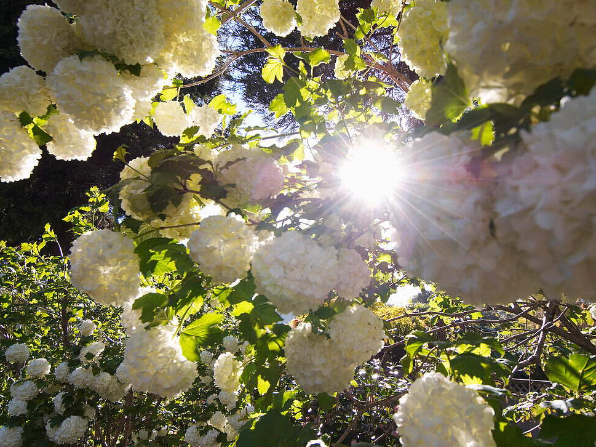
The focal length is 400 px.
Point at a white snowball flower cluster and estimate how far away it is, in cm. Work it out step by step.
Position in the image: (456, 224)
Opposite edges: (416, 139), (489, 300)
Span in the image = √((489 − 416)² + (300 − 139)²) = 177 px
Actual span ≈ 8.4 cm
Depth = focal length × actual span ÷ span in the image = 400 × 8.4 ÷ 177 = 19.0 cm
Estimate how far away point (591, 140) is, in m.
0.148
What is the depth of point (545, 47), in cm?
17.5
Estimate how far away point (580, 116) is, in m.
0.154
